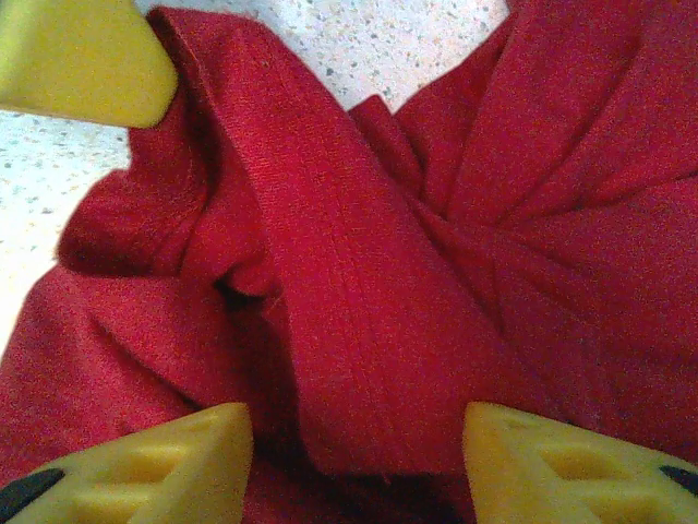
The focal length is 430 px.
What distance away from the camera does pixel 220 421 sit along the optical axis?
8.0cm

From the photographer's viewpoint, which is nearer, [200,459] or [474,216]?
[200,459]

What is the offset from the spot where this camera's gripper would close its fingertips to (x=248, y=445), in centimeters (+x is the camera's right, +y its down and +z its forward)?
(-2.3, 0.4, -0.2)

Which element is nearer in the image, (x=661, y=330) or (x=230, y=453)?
(x=230, y=453)

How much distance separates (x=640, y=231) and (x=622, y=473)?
0.11 metres

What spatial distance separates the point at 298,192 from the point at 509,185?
0.08 m

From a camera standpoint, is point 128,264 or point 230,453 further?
point 128,264

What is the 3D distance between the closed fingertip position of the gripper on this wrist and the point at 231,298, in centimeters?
6.4

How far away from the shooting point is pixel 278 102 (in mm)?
102

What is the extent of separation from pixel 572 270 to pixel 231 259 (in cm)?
10.9

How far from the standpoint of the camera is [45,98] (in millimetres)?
73

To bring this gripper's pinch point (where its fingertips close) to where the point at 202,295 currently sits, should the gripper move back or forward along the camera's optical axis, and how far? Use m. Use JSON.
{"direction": "forward", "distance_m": 0.028}

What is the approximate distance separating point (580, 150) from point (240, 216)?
0.382ft

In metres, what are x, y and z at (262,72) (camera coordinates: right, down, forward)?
(-0.021, -0.046, 0.101)

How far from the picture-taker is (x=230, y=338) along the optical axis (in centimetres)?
12.3

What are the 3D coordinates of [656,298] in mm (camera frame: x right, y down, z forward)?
(103, 11, 142)

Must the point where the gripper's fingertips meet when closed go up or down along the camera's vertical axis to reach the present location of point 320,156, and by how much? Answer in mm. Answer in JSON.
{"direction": "up", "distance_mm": 61}

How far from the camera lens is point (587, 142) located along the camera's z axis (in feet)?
0.48

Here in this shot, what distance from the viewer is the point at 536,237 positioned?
0.14 m

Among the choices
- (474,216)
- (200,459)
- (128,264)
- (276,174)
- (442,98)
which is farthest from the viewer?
(442,98)

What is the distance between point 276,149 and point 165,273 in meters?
0.06

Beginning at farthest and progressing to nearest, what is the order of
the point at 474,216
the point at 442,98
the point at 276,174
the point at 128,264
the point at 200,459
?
1. the point at 442,98
2. the point at 474,216
3. the point at 128,264
4. the point at 276,174
5. the point at 200,459

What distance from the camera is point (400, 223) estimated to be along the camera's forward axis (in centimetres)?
10.7

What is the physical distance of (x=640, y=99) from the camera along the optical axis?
0.503ft

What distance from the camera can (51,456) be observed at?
134mm

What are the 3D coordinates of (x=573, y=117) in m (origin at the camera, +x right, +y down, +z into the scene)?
(0.079, -0.053, 0.150)
